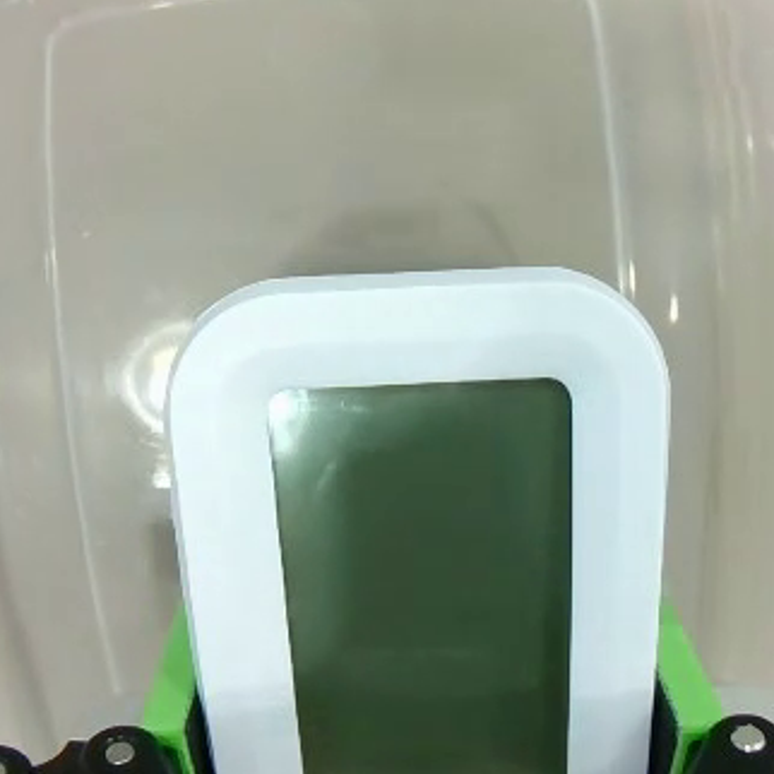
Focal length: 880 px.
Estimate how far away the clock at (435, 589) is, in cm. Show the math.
Actual size: about 6.1 cm
Edge pixels: (187, 595), (660, 585)
Size in pixels = sqrt((660 - 187)^2 + (595 - 585)^2) = 473 px
Depth = focal length * actual size / size in pixels = 880 * 6.1 / 473 = 11.3 cm
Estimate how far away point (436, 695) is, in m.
0.11
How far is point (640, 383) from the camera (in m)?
0.11
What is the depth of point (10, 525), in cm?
17.6
